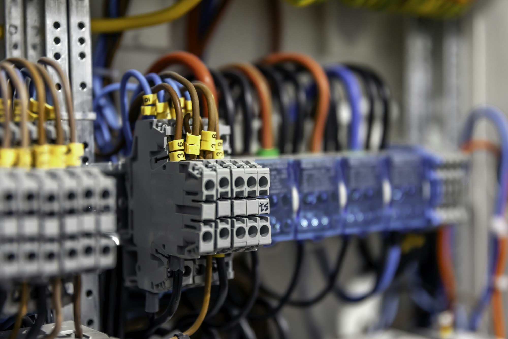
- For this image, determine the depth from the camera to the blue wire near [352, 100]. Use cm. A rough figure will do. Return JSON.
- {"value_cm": 38}
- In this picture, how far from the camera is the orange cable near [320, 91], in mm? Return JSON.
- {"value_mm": 364}
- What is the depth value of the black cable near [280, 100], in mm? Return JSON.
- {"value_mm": 364}
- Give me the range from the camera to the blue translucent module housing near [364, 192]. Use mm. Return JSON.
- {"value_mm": 371}
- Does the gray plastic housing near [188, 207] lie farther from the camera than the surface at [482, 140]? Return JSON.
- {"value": false}
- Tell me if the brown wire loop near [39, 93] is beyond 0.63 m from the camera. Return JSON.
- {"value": false}
